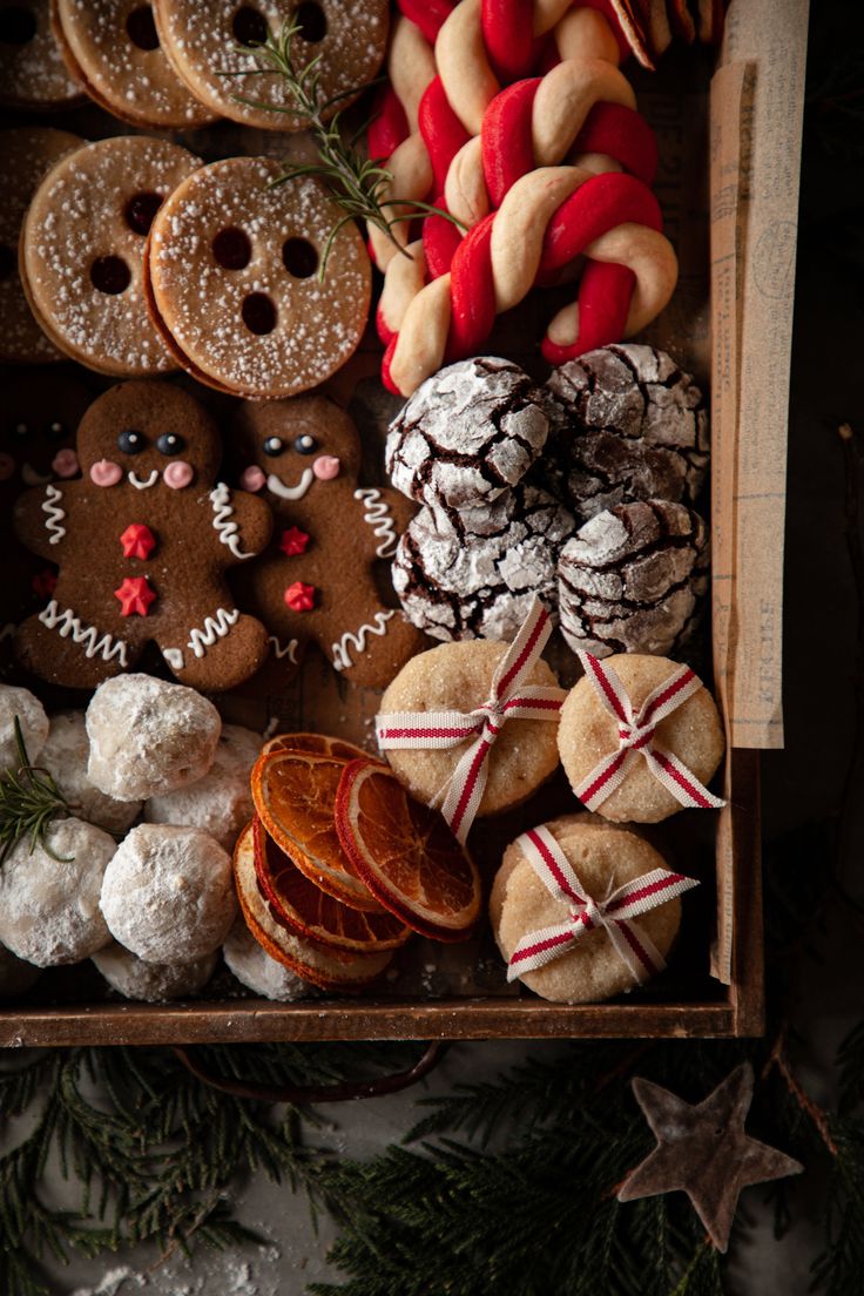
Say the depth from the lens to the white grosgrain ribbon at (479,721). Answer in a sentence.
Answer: In camera coordinates, the white grosgrain ribbon at (479,721) has a depth of 0.411 m.
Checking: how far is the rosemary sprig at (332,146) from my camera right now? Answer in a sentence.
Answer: Relative to the camera, the rosemary sprig at (332,146) sits at a depth of 0.425 m.
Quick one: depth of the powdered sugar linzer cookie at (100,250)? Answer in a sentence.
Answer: The range from the camera to the powdered sugar linzer cookie at (100,250) is 0.438 m.
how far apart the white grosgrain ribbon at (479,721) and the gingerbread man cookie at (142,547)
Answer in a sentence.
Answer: The estimated distance from the gingerbread man cookie at (142,547) to the white grosgrain ribbon at (479,721) is 0.111 m.
